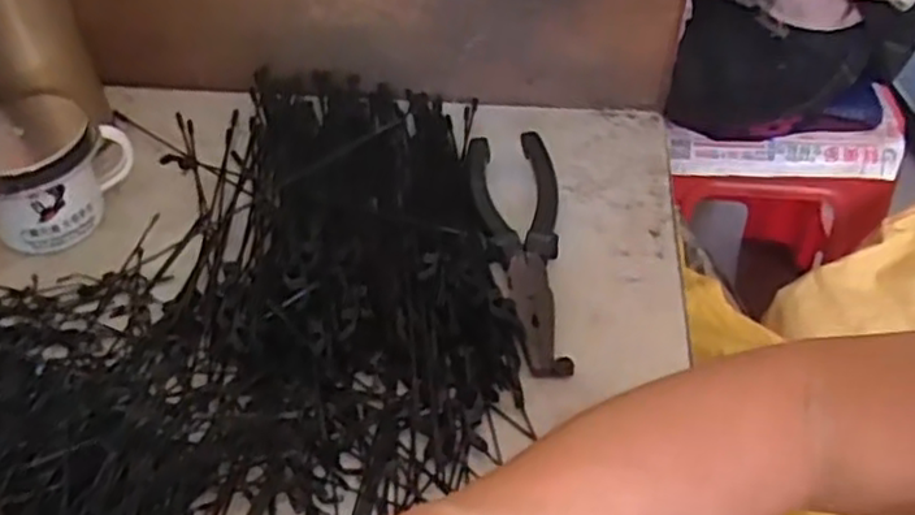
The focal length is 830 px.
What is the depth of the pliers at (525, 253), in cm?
47.3
